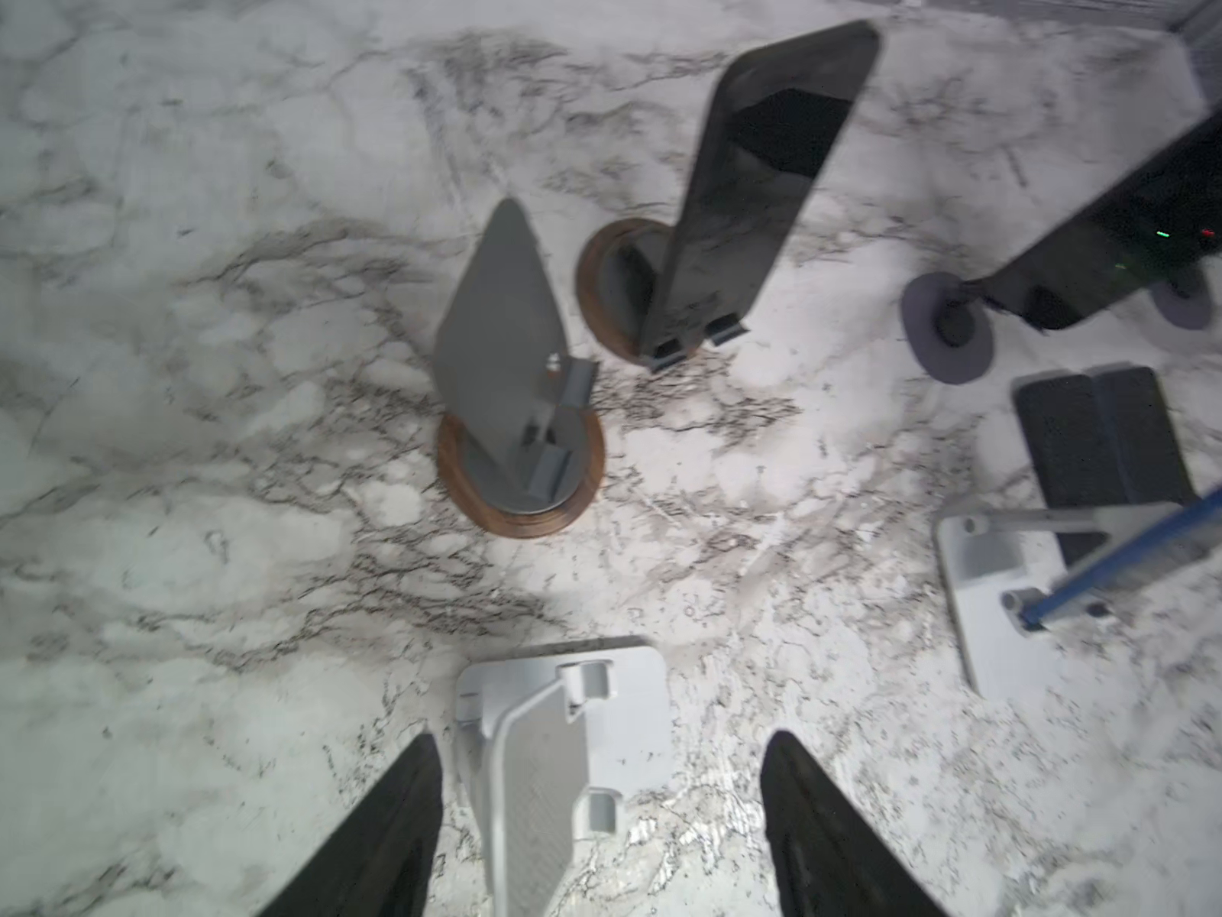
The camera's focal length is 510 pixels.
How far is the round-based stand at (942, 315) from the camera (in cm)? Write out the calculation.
Physical span ≈ 8.1 cm
Opposite edges: (929, 273), (965, 382)
Apparent span = sqrt((965 - 929)^2 + (382 - 273)^2) = 115 px
Depth = focal length * physical span / apparent span = 510 * 8.1 / 115 = 35.9 cm
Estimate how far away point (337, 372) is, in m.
0.276
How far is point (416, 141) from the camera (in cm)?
31.1
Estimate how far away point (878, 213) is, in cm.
38.8
